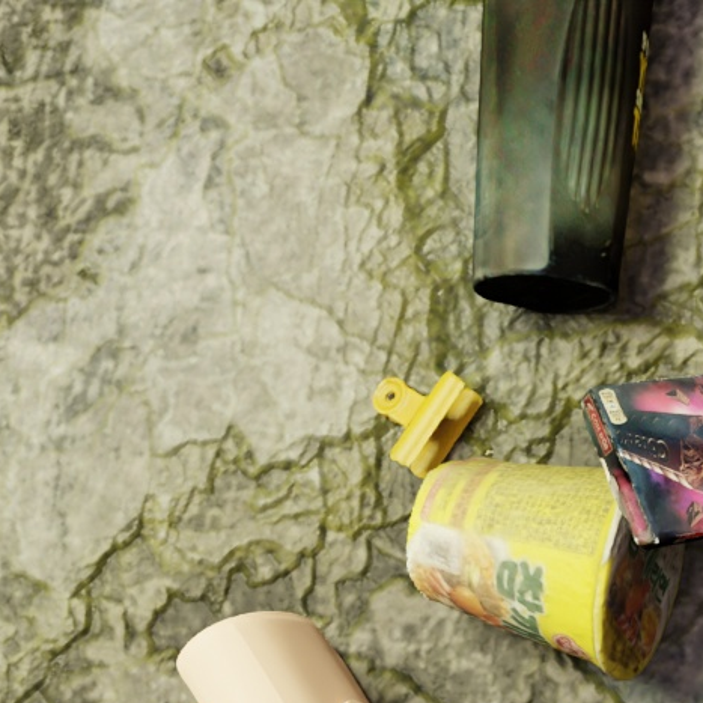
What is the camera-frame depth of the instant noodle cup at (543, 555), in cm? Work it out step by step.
Edge pixels: (416, 492), (673, 603)
Actual span across the line of sight ≈ 12.8 cm
Apparent span = √((673 − 416)² + (603 − 492)²) = 280 px
Focal length ≈ 1380 px
Distance = focal length × actual span / apparent span = 1380 × 12.8 / 280 = 63.1 cm
